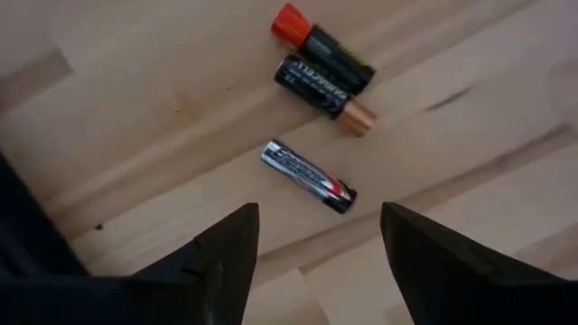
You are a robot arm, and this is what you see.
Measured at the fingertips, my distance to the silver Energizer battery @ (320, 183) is 30 mm.
